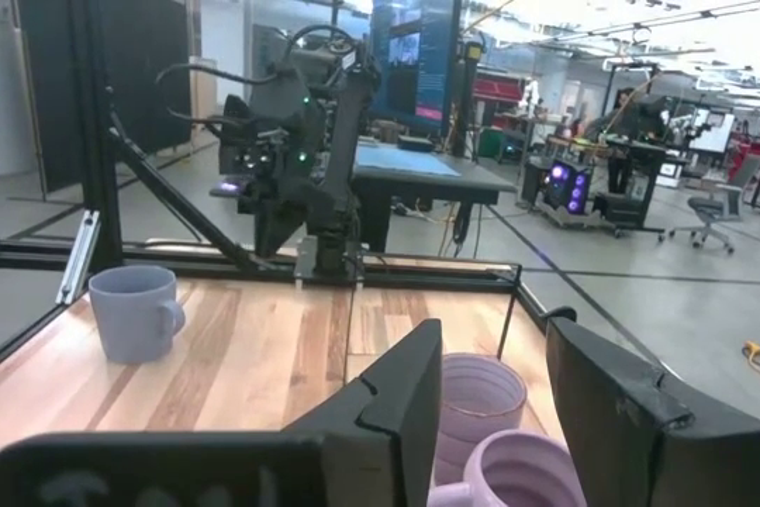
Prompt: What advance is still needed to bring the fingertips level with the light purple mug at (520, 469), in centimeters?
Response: 15.0cm

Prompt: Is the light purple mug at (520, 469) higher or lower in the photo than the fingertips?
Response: lower

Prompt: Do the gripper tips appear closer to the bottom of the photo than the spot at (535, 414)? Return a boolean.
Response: false

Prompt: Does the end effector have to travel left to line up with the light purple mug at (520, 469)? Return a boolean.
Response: false

